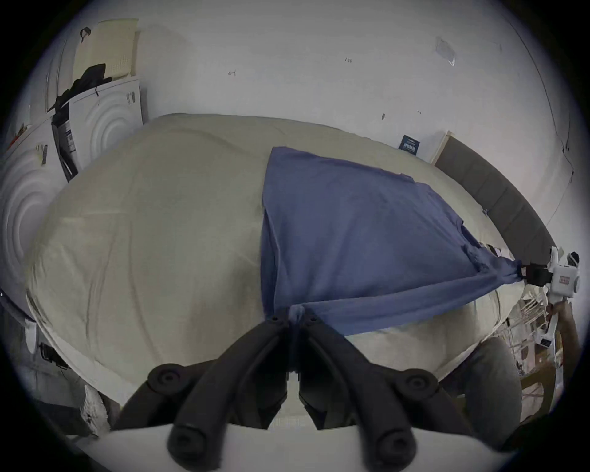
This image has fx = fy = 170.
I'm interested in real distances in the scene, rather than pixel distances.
dist the spot at pixel (434, 153) to the spot at pixel (158, 198) ... 171.7 centimeters
straight-line distance the spot at pixel (359, 92) to the spot at pixel (218, 98) ... 85.1 centimeters
larger camera distance the spot at pixel (288, 170) or the spot at pixel (218, 98) ... The spot at pixel (218, 98)
range to the spot at pixel (434, 153) ... 103.0 centimeters
measured depth of the spot at pixel (158, 198) ... 25.2 centimeters
the spot at pixel (156, 275) depth value ... 16.9 centimeters
